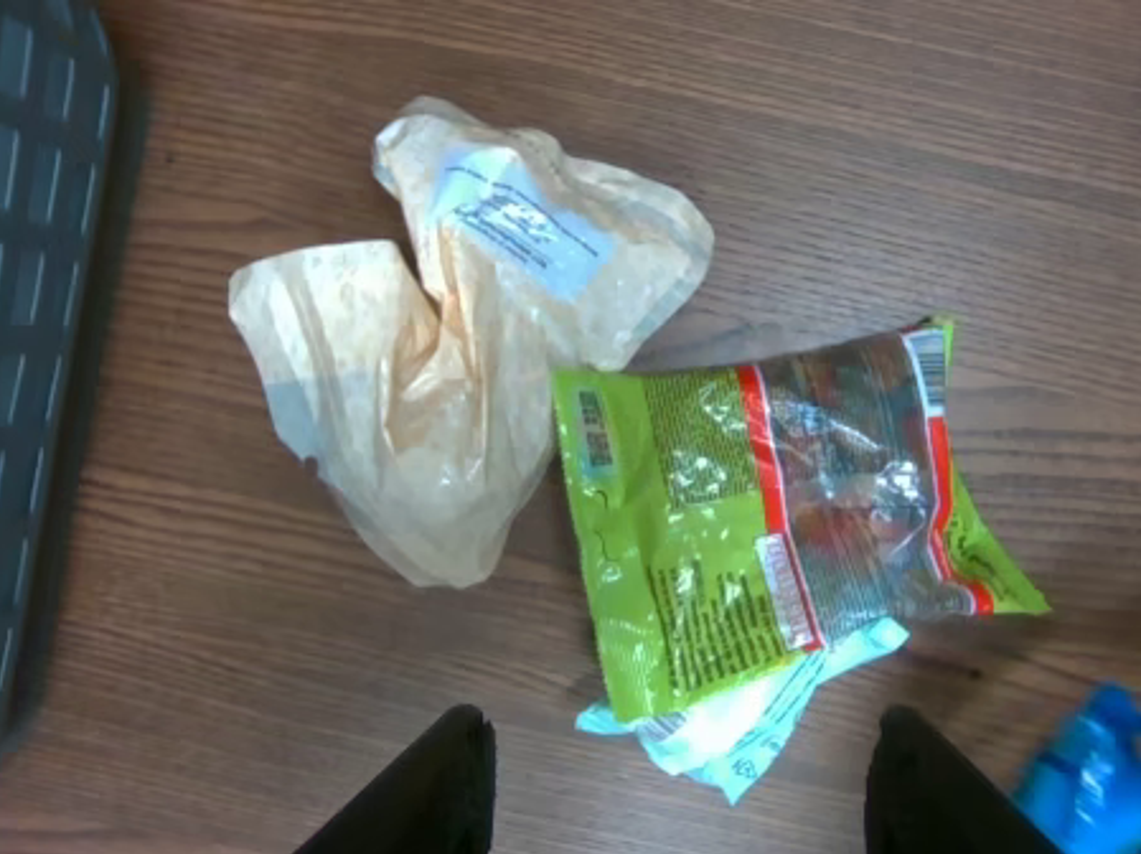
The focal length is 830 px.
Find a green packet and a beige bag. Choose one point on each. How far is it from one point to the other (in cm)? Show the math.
Green packet: at (778, 522), depth ≈ 33.8 cm
Beige bag: at (562, 250), depth ≈ 31.4 cm
Gap across the image ≈ 13.5 cm
Depth gap = 33.8 - 31.4 = 2.4 cm
Straight-line distance = √(gap across the image² + depth gap²) = √(13.5² + 2.4²) = 13.7 cm
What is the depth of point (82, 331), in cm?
36.0
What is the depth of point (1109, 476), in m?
0.38
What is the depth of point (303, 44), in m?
0.35
